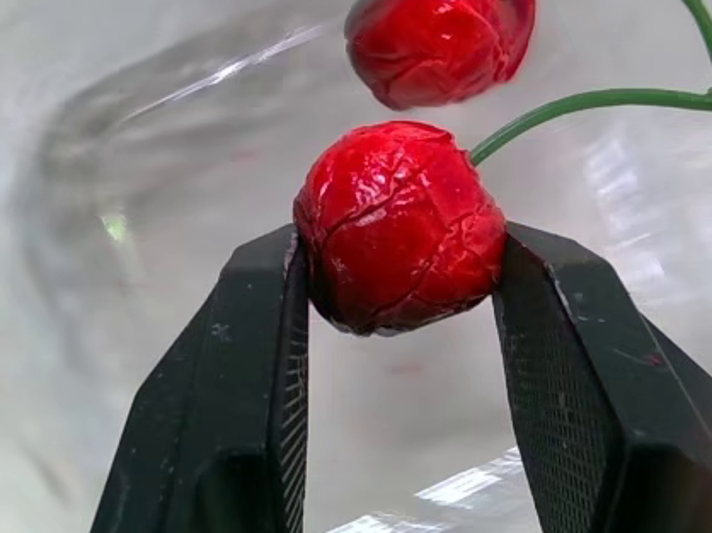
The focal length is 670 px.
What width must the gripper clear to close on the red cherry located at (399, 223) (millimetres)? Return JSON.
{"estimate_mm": 26}

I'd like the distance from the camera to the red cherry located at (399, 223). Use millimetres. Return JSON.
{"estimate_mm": 84}

